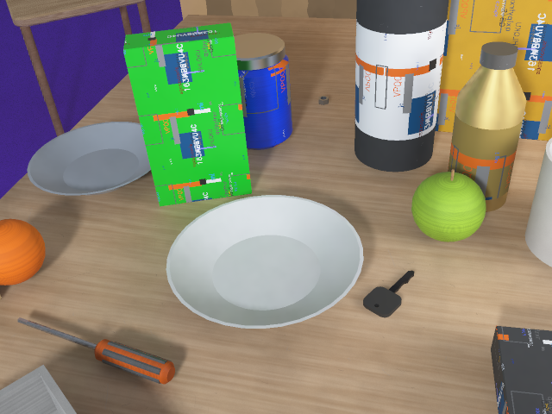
which farther the screwdriver at (119, 355) vs the bottle at (489, 123): the bottle
farther of the plate at (90, 159) and the spot at (216, 216): the plate at (90, 159)
straight-line distance the screwdriver at (119, 355) to the plate at (90, 159): 0.320 m
closer one (the spot at (28, 168), the spot at (172, 122)): the spot at (172, 122)
dist the spot at (172, 122) to the box at (190, 111): 0.020 m
